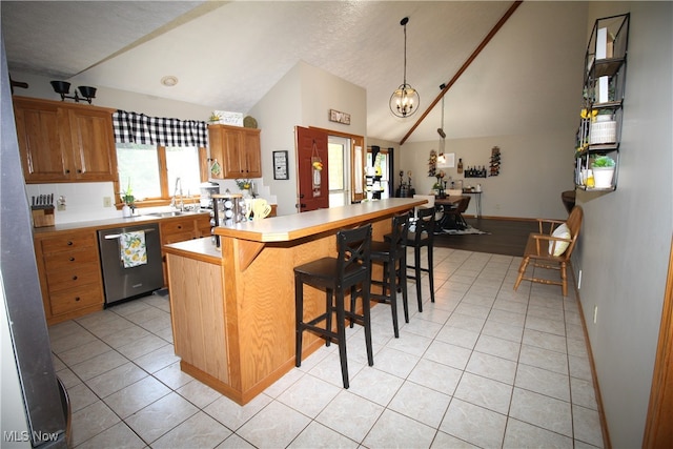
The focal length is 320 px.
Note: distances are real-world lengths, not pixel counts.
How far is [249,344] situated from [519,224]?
324 inches

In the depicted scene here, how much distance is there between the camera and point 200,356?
2.19 metres

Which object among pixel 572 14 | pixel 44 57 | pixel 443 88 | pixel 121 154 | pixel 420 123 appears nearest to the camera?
pixel 44 57

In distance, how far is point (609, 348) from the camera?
71.4 inches

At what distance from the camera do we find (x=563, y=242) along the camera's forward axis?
11.4 feet

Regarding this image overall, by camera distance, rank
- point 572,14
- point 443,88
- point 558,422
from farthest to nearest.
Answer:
point 443,88 > point 572,14 > point 558,422

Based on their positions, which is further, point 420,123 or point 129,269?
point 420,123

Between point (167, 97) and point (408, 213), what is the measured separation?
359 centimetres

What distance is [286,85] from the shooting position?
476 cm

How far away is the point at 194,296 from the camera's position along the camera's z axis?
6.93 feet

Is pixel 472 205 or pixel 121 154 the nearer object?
pixel 121 154

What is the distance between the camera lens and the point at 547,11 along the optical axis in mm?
5688

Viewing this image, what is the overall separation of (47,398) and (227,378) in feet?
5.04

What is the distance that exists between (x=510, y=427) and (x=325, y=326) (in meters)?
1.41

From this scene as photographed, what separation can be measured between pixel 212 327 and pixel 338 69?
4493mm

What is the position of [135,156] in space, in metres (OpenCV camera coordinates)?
(-2.59, -0.88, 4.16)

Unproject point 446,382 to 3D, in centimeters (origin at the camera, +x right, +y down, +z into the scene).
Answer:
(74, 106, 217)

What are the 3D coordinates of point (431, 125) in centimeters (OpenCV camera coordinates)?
(280, -290, 951)

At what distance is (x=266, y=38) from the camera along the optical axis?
390cm

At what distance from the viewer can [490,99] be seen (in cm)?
800

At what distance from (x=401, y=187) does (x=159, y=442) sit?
9306 mm

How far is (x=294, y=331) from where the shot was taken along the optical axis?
7.82 ft

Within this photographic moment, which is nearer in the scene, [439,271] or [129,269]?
[129,269]
